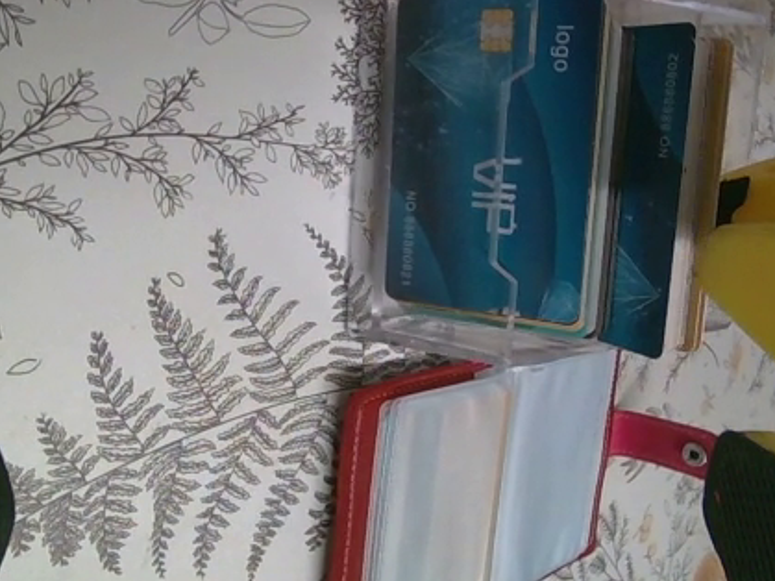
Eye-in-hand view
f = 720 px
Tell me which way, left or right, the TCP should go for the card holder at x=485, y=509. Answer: right
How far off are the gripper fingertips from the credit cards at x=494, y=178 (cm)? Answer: 11.1 cm
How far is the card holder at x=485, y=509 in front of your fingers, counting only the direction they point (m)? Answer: 0.113 m
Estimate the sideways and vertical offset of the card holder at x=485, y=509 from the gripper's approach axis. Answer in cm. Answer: right: 4.8 cm, down: 13.7 cm
